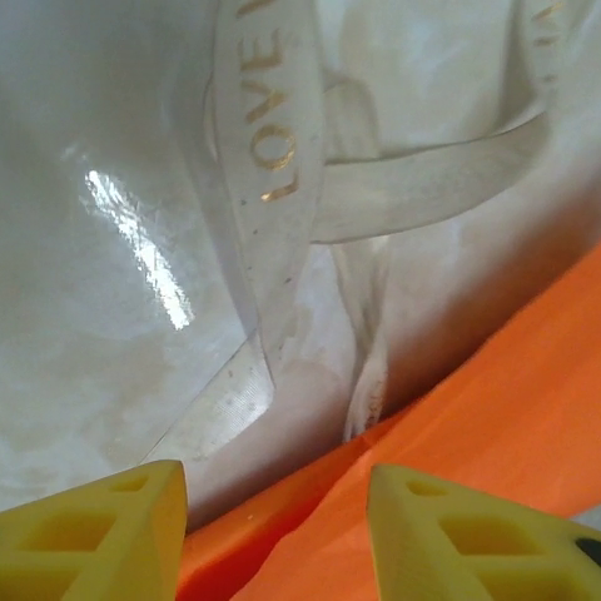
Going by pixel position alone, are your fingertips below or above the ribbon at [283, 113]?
below
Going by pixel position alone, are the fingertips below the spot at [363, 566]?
no
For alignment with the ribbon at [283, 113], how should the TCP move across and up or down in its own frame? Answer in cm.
right by 0.2, up by 6.0
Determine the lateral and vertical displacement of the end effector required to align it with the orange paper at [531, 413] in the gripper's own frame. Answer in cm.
right by 13.1, down by 8.9
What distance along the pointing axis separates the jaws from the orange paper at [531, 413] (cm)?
13.3
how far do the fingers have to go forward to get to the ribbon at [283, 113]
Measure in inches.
2.9
